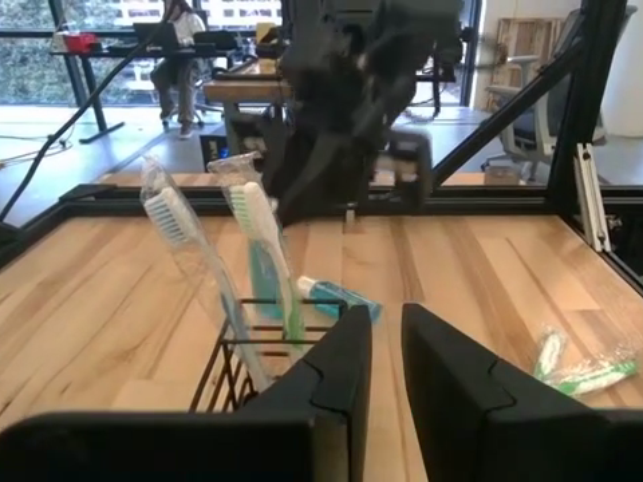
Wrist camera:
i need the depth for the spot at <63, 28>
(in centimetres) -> approx. 404.0 cm
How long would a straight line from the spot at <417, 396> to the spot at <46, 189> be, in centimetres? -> approx. 340.3 cm
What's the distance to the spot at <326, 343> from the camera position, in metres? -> approx. 0.081 m
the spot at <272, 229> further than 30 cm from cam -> no
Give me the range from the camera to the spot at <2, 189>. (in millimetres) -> approx. 3109 mm
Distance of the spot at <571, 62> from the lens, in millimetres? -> approx. 518 mm
